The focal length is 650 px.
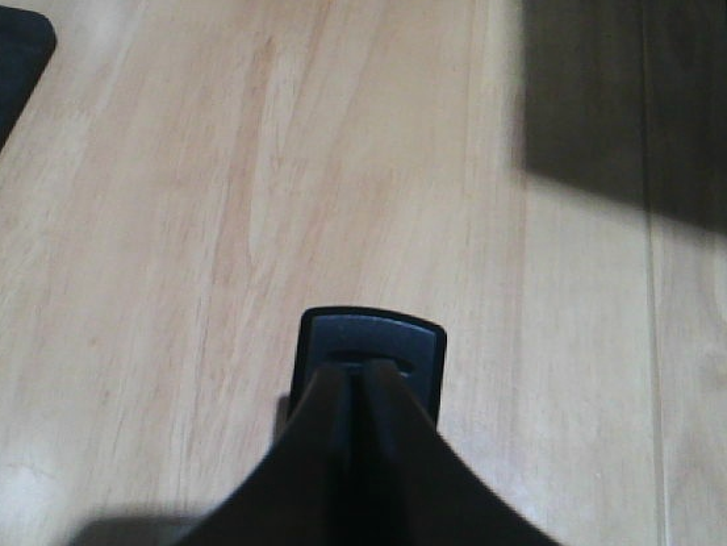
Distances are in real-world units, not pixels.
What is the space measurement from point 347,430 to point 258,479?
0.018m

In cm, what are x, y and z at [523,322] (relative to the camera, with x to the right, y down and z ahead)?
(5.6, 1.8, 23.1)

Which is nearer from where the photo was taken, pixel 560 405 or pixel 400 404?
pixel 400 404

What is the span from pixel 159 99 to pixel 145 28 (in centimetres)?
3.9

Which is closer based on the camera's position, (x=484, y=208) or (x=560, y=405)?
(x=560, y=405)

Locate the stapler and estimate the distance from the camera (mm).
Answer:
(370, 344), 131 mm

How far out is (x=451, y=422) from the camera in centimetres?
21.5

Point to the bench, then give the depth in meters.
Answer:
(213,223), 0.238 meters

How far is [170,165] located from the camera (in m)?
0.247

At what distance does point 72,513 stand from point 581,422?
6.30 inches

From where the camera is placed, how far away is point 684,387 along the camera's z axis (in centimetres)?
22.5

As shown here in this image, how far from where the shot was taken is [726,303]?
23.9 cm

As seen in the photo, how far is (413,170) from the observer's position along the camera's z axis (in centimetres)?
25.4

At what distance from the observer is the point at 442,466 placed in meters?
0.084

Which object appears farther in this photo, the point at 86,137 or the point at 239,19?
the point at 239,19

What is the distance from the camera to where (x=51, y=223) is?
234mm

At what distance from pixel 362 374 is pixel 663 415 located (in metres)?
0.150

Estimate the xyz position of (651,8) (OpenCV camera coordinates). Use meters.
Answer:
(0.132, -0.121, 0.299)

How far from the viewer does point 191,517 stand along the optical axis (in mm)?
198
